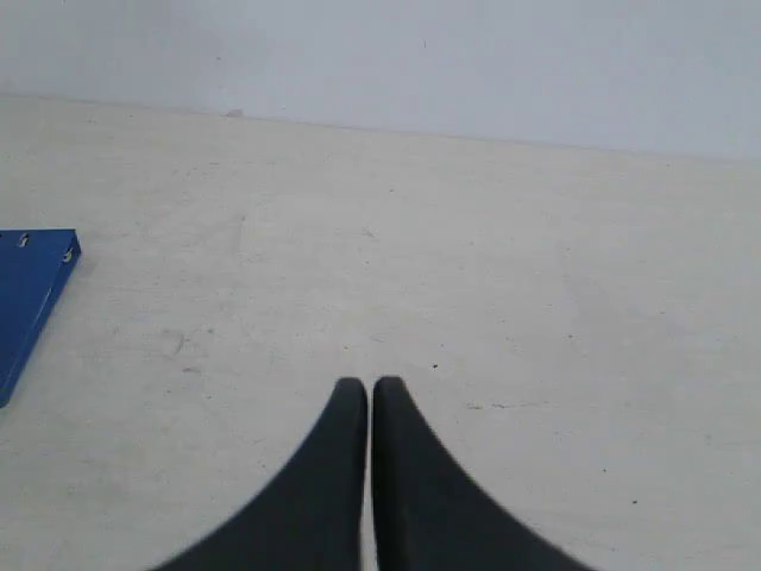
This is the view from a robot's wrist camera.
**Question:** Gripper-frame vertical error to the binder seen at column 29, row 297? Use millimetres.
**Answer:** Move 85 mm down.

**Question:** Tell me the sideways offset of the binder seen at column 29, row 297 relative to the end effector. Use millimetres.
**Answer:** 224 mm left, more or less.

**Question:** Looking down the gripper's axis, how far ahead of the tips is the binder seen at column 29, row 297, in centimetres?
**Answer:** 25.3 cm from the fingertips.

